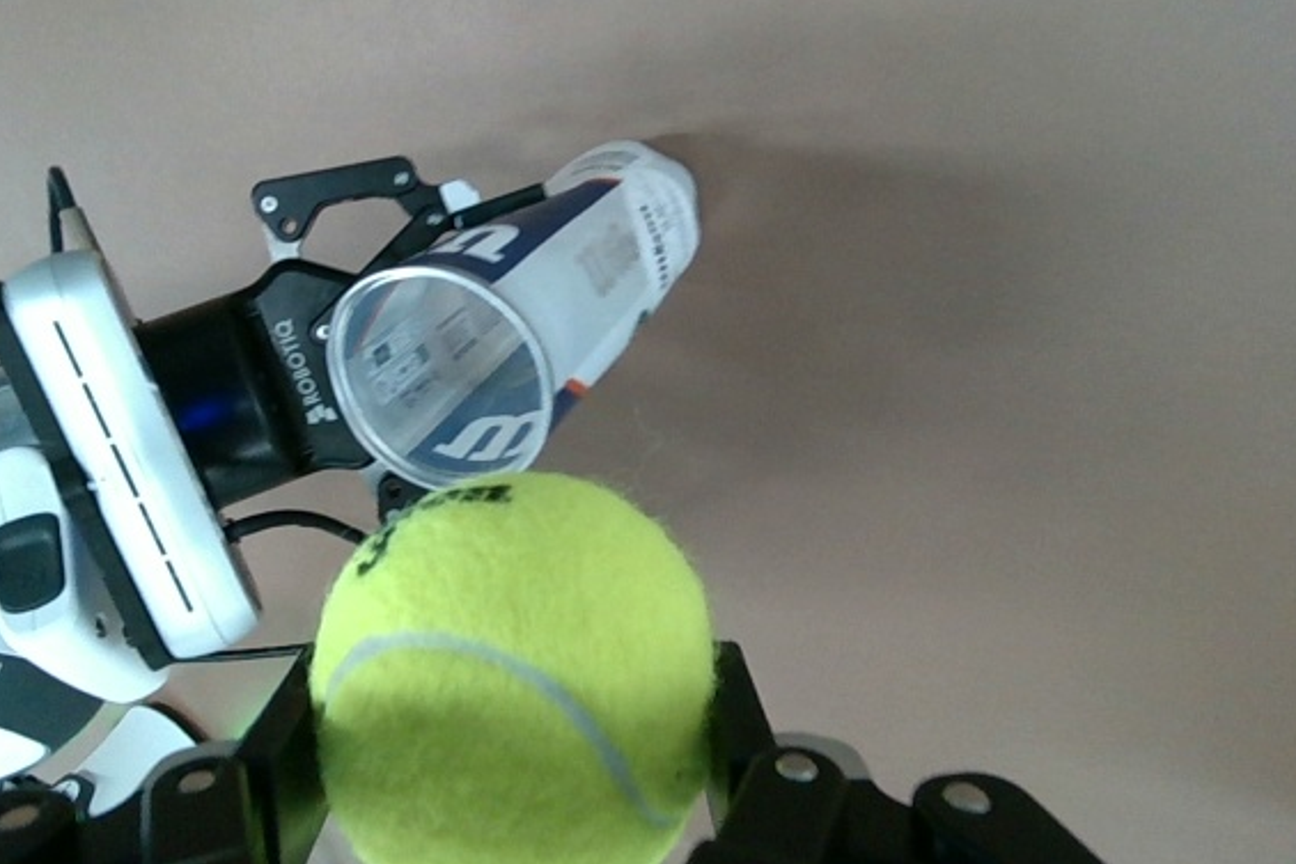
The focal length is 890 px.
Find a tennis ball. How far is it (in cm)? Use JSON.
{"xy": [512, 688], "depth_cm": 12.3}
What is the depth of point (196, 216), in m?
0.589
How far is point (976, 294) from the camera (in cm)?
39.6
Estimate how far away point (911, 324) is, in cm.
41.4
